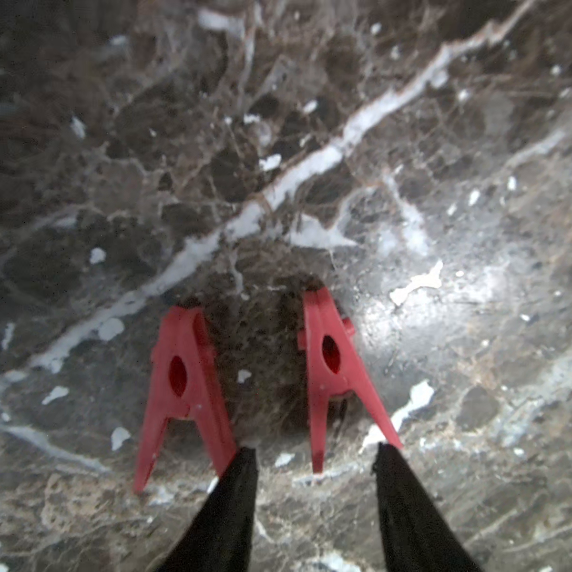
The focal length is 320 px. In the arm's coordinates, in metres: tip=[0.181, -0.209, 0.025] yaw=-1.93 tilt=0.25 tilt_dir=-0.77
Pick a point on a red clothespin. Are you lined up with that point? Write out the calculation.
Red clothespin: pixel (337, 374)
Going straight down, the gripper lands at: (310, 450)
Error right in the picture ~ 0.008 m
Error up in the picture ~ 0.025 m
Picture right, in the arm's axes = (cos(yaw), sin(yaw)) = (cos(-1.93), sin(-1.93)) = (-0.352, -0.936)
Picture up, in the arm's axes = (-sin(yaw), cos(yaw)) = (0.936, -0.352)
Move = error right * picture right + error up * picture up = 0.008 * (-0.352, -0.936) + 0.025 * (0.936, -0.352) = (0.021, -0.016) m
Target = tip + move = (0.181, -0.209) + (0.021, -0.016) = (0.202, -0.225) m
Distance to move = sqrt(0.021**2 + (-0.016)**2) = 0.026 m
Lined up (within 0.02 m)? 0.026 >= 0.02, so no
